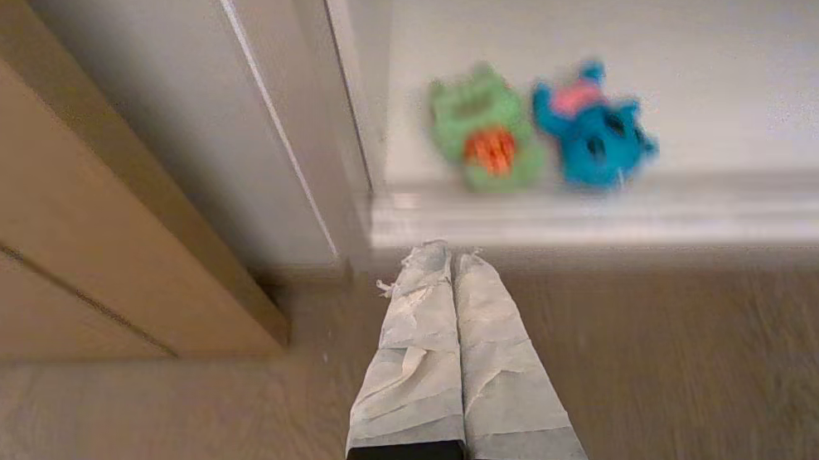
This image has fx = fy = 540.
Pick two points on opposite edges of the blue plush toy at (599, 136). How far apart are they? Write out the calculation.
True span ≈ 15.1 cm
Edge pixels: (573, 84), (622, 183)
Span in the image = √((622 − 573)² + (183 − 84)²) = 110 px
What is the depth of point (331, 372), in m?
0.754
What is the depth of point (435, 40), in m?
0.873
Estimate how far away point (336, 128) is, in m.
0.514
